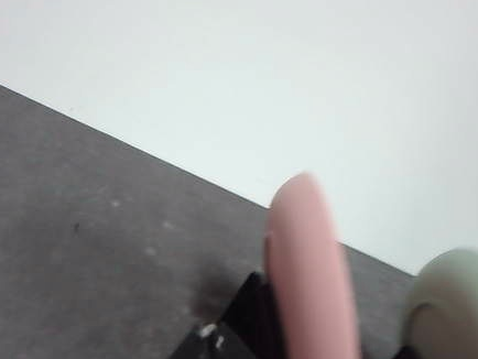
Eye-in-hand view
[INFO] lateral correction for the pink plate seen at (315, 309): right
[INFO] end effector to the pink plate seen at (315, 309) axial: 13.6 cm
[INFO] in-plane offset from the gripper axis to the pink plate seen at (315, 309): right: 5.6 cm / down: 7.2 cm
